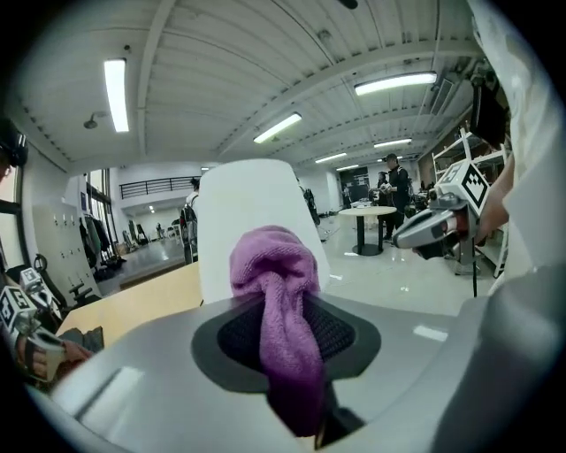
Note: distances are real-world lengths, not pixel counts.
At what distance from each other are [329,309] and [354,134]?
4998 mm

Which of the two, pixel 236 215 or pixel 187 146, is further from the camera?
pixel 187 146

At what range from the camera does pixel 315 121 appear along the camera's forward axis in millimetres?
2683

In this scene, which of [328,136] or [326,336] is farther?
[328,136]

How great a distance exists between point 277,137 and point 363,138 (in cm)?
318.0

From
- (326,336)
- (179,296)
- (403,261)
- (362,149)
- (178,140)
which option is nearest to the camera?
(326,336)

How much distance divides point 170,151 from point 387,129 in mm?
6115

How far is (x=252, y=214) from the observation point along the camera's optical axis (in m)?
0.128

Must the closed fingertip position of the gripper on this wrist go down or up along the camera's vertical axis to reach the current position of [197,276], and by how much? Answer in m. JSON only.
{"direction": "down", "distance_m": 0.221}

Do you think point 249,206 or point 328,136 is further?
point 328,136

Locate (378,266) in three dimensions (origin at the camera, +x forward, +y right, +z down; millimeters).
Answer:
(1629, 1363, 578)

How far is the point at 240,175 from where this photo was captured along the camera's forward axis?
12.7 cm

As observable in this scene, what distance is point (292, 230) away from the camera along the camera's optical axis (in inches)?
5.65

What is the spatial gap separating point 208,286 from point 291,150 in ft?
16.420

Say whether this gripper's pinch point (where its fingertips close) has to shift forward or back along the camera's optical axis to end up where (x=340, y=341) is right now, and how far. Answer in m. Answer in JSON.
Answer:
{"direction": "back", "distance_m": 0.049}

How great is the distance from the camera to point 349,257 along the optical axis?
2.074m

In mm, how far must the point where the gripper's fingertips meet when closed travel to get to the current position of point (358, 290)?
1599

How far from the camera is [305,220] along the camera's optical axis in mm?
161

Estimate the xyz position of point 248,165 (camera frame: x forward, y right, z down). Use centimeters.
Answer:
(12.8, -3.5, -6.2)

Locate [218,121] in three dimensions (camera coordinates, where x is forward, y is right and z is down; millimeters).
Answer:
(2099, -1264, -2084)

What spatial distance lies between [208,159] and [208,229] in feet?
13.563

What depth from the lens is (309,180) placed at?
16.770ft

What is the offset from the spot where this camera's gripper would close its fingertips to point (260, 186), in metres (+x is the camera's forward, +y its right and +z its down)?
(0.023, -0.031, -0.095)

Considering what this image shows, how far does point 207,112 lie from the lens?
68.43 inches

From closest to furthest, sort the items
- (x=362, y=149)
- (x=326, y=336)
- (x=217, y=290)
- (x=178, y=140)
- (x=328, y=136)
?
(x=326, y=336) → (x=217, y=290) → (x=178, y=140) → (x=328, y=136) → (x=362, y=149)

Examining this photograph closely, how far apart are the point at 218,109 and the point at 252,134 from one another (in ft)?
4.074

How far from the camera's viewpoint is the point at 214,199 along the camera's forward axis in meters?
0.130
